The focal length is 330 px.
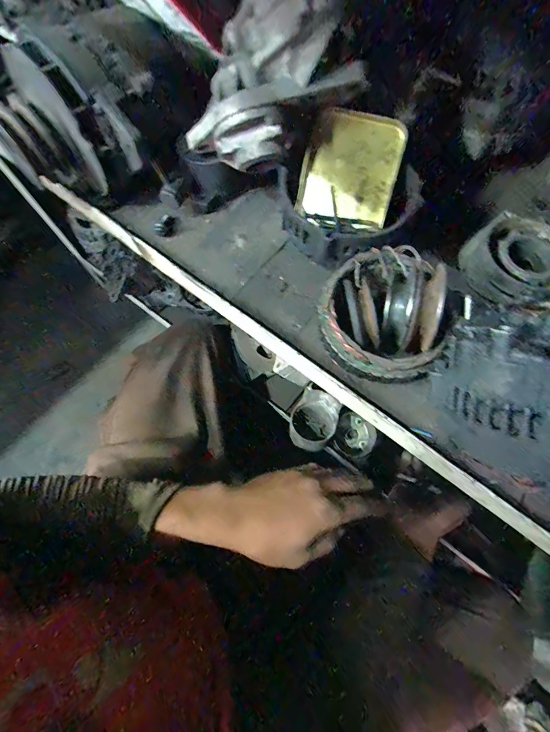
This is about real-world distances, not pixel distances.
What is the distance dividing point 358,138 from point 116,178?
0.943 ft

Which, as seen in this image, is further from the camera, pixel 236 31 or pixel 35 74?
pixel 35 74

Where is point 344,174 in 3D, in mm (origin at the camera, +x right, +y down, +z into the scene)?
(77, -213, 368)

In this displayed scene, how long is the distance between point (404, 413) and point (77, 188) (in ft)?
1.557

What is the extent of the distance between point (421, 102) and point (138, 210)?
0.346 meters

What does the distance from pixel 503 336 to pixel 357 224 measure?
21.9 centimetres

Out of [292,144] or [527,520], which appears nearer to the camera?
[527,520]

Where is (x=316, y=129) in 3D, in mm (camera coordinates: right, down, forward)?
(42, -240, 336)

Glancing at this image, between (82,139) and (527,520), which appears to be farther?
(82,139)

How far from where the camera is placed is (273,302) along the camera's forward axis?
392 mm

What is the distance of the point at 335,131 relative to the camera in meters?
0.346

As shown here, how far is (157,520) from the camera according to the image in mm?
286

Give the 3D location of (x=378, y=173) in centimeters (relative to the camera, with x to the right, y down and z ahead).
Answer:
(11.4, -21.3, 36.6)

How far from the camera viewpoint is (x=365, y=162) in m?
0.362

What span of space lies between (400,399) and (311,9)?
1.114 ft

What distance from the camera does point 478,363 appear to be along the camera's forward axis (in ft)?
0.762

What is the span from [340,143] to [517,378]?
0.295m

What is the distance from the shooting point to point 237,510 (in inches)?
11.48

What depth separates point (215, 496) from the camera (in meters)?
0.299

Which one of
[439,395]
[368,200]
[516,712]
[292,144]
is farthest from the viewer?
[516,712]

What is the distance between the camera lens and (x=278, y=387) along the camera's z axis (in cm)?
66.9

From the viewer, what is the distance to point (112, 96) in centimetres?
34.1

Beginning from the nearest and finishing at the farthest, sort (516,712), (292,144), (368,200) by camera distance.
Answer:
(292,144) → (368,200) → (516,712)
